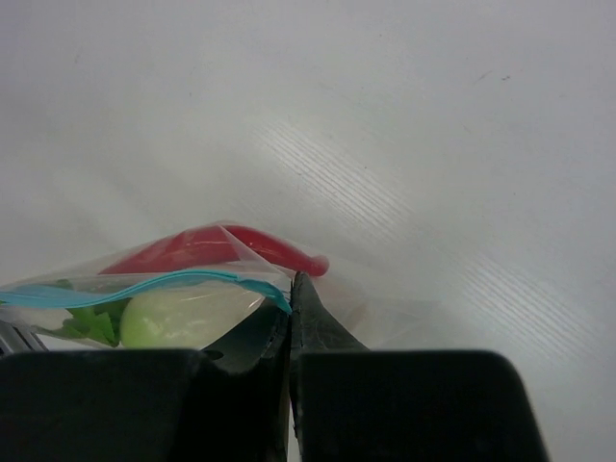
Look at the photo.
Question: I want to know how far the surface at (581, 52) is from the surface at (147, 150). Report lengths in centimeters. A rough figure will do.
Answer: 40 cm.

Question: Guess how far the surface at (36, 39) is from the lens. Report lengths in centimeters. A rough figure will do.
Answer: 46 cm.

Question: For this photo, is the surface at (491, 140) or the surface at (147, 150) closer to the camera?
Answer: The surface at (491, 140).

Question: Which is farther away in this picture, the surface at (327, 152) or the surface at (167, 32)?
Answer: The surface at (167, 32).

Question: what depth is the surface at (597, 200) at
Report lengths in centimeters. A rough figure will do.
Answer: 28 cm.

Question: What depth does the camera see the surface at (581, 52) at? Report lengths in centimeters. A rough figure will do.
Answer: 29 cm.

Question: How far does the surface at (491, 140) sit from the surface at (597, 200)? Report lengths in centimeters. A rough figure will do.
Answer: 9 cm.

